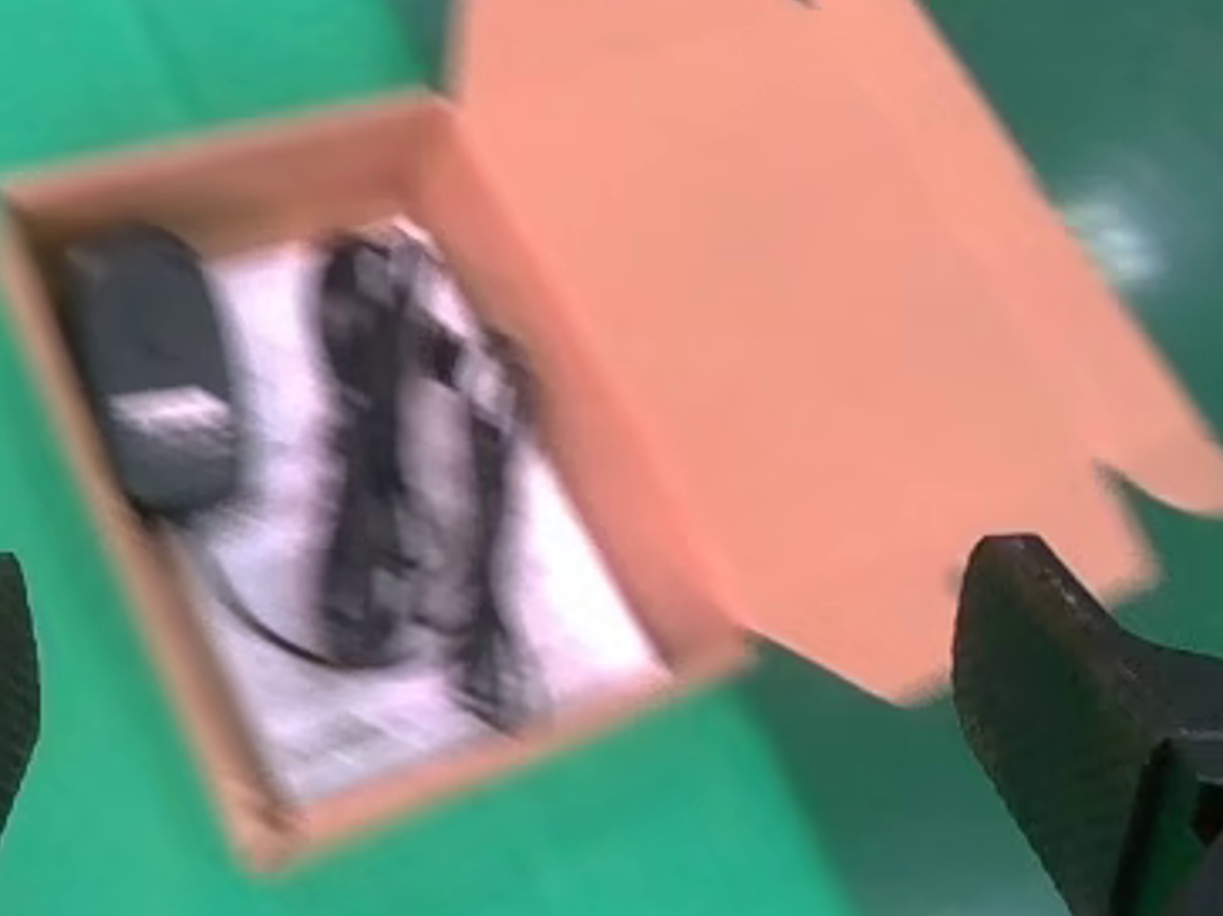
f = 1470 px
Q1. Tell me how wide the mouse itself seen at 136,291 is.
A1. About 49mm.

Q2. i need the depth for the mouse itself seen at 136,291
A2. Roughly 503mm from the viewpoint.

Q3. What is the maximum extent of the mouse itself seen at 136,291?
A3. My estimate is 102mm.

